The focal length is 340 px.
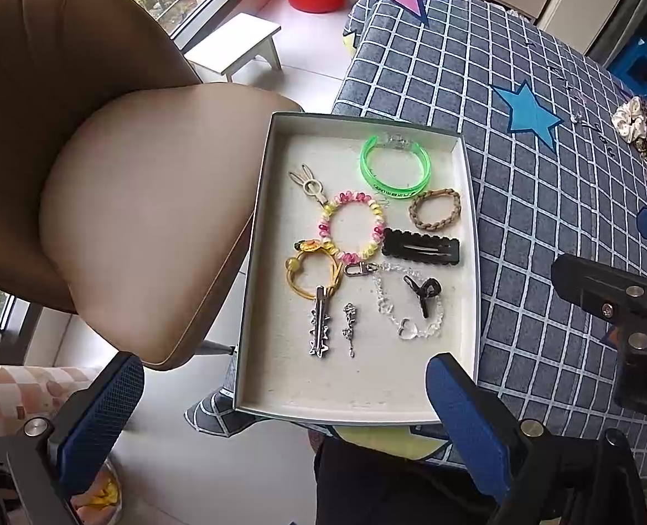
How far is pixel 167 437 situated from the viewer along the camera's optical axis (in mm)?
780

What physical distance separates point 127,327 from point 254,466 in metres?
0.582

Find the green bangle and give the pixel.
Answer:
[396, 168]

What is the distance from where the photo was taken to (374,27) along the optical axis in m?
0.419

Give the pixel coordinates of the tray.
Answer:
(249,321)

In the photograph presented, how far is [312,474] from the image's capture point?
0.778 meters

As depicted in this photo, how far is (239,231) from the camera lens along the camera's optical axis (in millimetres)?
461

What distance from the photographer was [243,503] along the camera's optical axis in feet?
2.440

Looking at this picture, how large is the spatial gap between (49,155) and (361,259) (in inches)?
23.64

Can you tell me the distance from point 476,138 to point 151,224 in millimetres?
465

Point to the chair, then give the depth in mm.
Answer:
(59, 183), 474 mm

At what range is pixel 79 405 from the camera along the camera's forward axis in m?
0.069

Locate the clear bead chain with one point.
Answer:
(409, 331)

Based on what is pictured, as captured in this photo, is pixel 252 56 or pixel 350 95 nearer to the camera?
pixel 350 95

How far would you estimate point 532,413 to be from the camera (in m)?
0.298

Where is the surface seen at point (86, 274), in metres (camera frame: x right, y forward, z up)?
(-0.367, 0.439, -0.020)

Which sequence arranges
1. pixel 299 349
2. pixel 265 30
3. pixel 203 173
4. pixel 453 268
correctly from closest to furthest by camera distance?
1. pixel 299 349
2. pixel 453 268
3. pixel 203 173
4. pixel 265 30

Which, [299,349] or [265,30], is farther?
[265,30]

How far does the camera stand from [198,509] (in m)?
0.728

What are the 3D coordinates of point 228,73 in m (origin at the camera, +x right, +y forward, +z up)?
(-0.271, 0.884, 0.570)

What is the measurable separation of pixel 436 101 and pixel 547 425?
413 millimetres

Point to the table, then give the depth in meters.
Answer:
[558, 211], 0.360 meters
